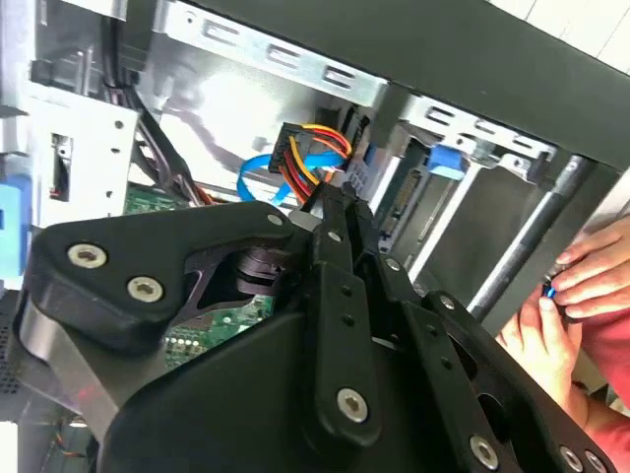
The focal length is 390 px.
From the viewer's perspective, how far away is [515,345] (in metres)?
0.478

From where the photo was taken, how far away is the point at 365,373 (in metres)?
0.070

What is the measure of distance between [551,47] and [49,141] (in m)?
0.198

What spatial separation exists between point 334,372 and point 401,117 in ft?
0.403

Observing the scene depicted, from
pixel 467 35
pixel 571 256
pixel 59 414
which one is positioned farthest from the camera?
pixel 571 256

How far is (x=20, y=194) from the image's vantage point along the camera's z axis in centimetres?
14.8

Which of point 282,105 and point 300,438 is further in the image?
point 282,105

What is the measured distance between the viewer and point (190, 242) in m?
0.086

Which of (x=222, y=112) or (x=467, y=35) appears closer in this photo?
(x=467, y=35)

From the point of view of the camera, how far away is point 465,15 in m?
0.141

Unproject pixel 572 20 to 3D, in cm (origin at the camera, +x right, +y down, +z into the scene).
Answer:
(21.8, -18.0, 32.4)

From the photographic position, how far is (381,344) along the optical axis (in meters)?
0.091

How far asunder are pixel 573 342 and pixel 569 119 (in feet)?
1.357

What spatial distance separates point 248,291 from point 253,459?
56 mm

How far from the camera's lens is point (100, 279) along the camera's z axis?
0.066 m

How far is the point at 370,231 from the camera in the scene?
0.469 feet

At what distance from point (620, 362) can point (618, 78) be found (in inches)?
24.30

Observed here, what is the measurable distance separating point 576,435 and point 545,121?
132 millimetres

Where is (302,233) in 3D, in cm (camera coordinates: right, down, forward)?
(-0.3, -0.1, 12.0)

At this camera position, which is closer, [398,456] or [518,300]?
[398,456]

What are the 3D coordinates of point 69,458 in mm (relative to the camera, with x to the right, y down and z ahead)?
(-218, 200, 345)

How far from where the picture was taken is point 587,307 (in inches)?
16.41

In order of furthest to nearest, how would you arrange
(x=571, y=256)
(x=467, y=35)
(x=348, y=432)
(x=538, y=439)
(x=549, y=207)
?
(x=571, y=256)
(x=549, y=207)
(x=467, y=35)
(x=538, y=439)
(x=348, y=432)
